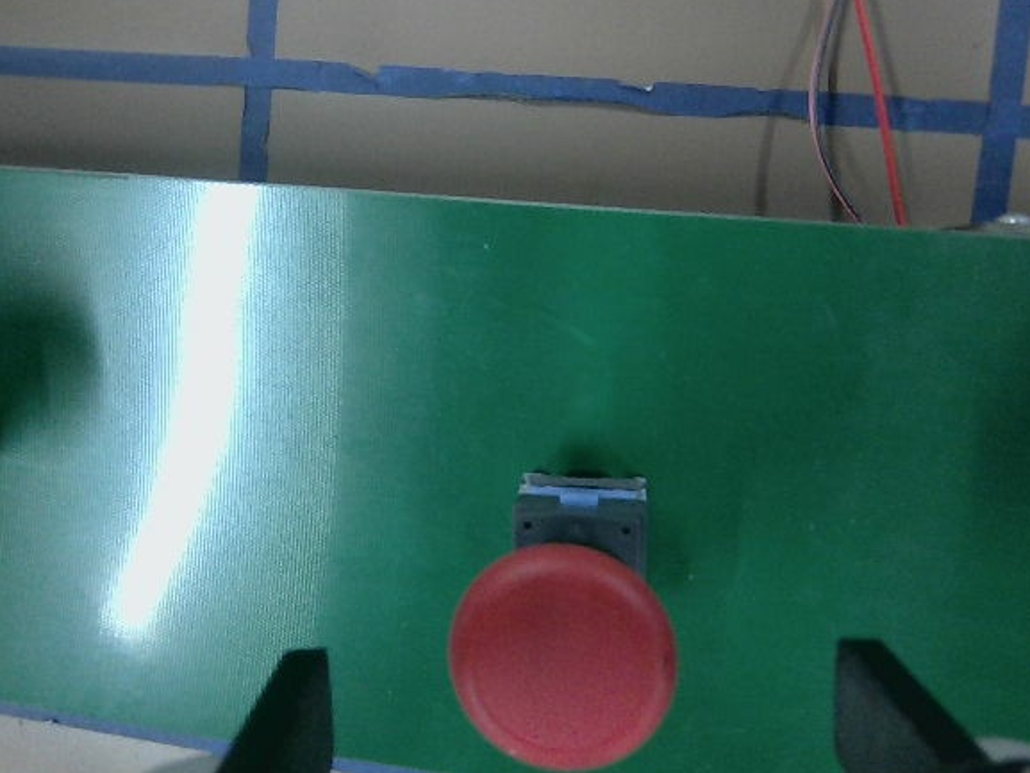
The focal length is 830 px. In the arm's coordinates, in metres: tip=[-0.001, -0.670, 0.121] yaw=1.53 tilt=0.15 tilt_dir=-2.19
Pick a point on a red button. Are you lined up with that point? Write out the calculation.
Red button: at (561, 643)
Where the gripper would land: (578, 654)
Gap right in the image ≈ -0.003 m
Gap up in the image ≈ 0.002 m
Image right, in the arm's axes = (cos(yaw), sin(yaw)) = (cos(1.53), sin(1.53)) = (0.041, 0.999)
Image up, in the arm's axes = (-sin(yaw), cos(yaw)) = (-0.999, 0.041)
Move = gap right * image right + gap up * image up = -0.003 * (0.041, 0.999) + 0.002 * (-0.999, 0.041) = (-0.002, -0.003) m
Target = tip + move = (-0.001, -0.670) + (-0.002, -0.003) = (-0.003, -0.673) m
Length of the move = sqrt((-0.002)^2 + (-0.003)^2) = 0.004 m
Lined up (within 0.02 m)? 0.004 < 0.02, so yes
